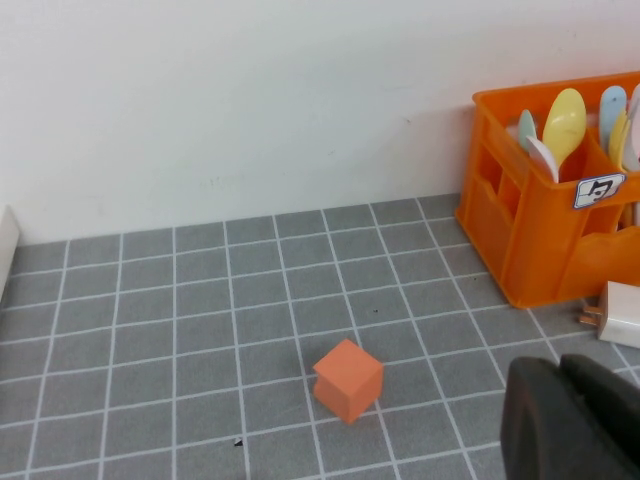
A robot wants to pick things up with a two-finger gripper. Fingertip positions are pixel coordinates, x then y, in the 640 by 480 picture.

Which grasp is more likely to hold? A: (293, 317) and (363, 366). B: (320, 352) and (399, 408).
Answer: B

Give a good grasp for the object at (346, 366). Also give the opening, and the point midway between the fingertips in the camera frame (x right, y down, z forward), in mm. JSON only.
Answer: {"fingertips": [[308, 367], [387, 415]], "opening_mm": 72, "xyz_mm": [22, 107, 453]}

